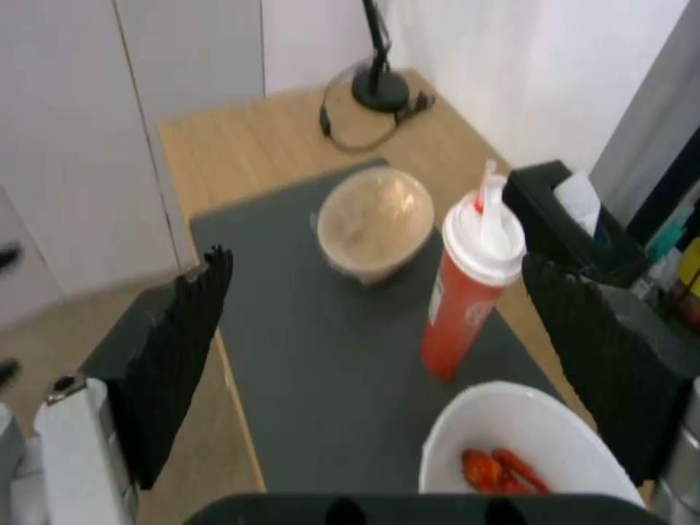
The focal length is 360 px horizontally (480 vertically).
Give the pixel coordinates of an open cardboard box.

open cardboard box not found

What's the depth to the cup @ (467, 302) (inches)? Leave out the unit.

15.2

